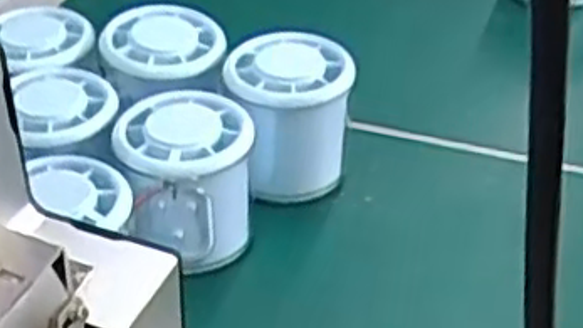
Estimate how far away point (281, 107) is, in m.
0.419
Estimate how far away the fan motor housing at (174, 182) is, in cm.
41.6
